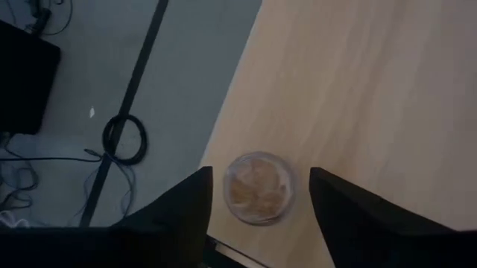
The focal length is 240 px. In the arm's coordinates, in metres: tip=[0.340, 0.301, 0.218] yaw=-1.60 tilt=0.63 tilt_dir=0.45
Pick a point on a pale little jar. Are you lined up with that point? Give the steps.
Pale little jar: pixel (257, 188)
Where the gripper would land, going straight down: (284, 180)
Offset right in the picture: about -0.019 m
Offset up in the picture: about -0.006 m
Picture right, in the arm's axes = (cos(yaw), sin(yaw)) = (cos(-1.60), sin(-1.60)) = (-0.029, -1.000)
Picture up, in the arm's axes = (-sin(yaw), cos(yaw)) = (1.000, -0.029)
Move = offset right * picture right + offset up * picture up = -0.019 * (-0.029, -1.000) + (-0.006) * (1.000, -0.029) = (-0.005, 0.019) m
Target = tip + move = (0.340, 0.301) + (-0.005, 0.019) = (0.335, 0.320) m
Length of the move = sqrt((-0.005)^2 + 0.019^2) = 0.01965 m
Lined up (within 0.02 m)? 0.01965 < 0.02, so yes
